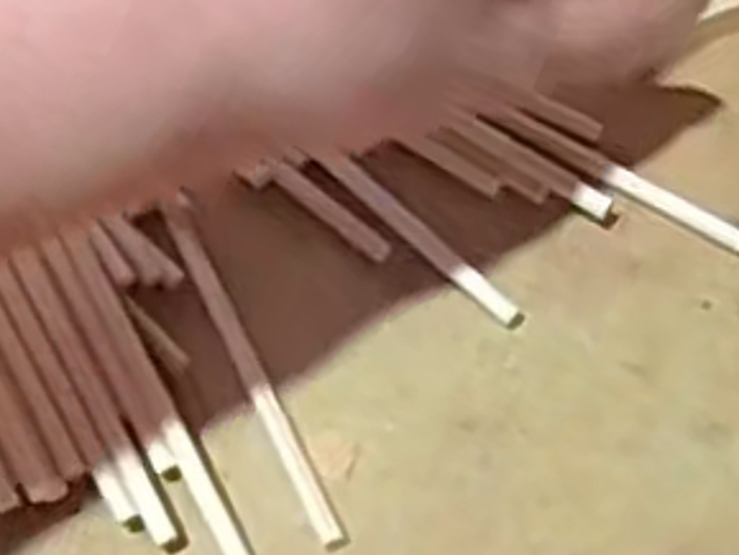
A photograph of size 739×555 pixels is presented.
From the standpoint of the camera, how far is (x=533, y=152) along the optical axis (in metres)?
0.362

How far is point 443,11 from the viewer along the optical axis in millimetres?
298

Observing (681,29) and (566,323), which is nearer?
(566,323)

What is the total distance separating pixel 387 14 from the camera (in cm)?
29.1

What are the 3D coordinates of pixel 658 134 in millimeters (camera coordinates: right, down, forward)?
(70, -34, 379)

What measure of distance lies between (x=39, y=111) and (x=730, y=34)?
7.68 inches

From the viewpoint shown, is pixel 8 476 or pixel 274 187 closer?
pixel 8 476

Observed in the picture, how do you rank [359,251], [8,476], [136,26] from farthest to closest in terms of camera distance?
1. [359,251]
2. [8,476]
3. [136,26]

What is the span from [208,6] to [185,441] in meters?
0.099

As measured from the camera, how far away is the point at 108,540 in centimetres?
33.0

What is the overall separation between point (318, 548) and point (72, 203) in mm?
98

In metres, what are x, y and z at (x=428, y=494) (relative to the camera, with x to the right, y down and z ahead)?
(0.012, 0.046, 0.330)

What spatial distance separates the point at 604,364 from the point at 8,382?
0.128 m

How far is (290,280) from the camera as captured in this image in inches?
14.21

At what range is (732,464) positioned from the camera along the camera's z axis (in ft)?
1.083

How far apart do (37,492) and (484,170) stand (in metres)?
0.127

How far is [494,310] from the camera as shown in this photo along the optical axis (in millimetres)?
353

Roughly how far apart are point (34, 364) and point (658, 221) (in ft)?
0.474

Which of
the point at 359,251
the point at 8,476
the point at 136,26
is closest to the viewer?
the point at 136,26

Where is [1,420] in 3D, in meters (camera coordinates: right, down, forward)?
(-0.077, 0.030, 0.330)

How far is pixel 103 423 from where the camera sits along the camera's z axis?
0.333m

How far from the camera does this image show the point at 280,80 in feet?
0.926

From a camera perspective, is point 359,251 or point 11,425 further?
point 359,251
